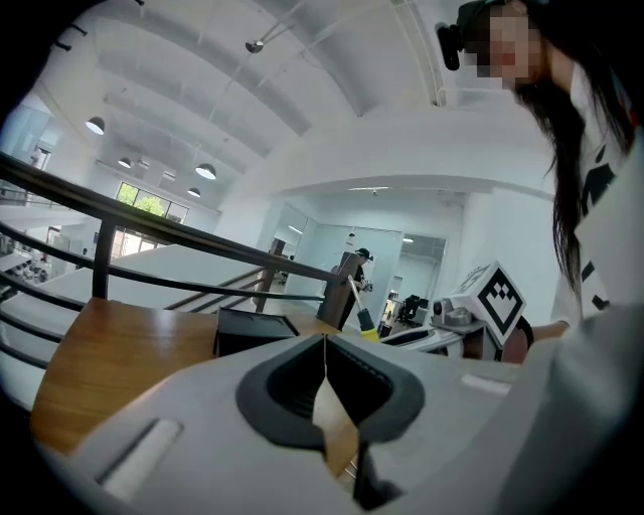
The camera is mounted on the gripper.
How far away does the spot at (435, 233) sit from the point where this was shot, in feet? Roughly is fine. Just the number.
9
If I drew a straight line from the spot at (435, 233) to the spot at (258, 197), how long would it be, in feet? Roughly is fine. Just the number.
13
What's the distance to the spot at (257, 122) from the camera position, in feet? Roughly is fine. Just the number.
8
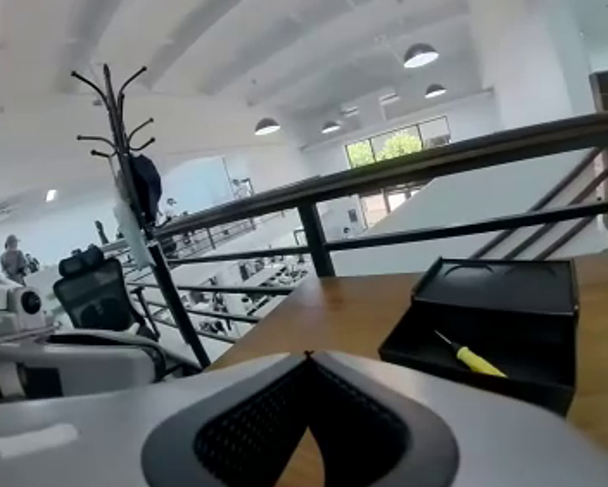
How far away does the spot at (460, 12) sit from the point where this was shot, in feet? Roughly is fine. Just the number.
10
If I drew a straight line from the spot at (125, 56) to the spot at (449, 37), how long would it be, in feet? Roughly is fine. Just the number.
18
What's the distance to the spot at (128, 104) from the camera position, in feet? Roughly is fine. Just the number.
12
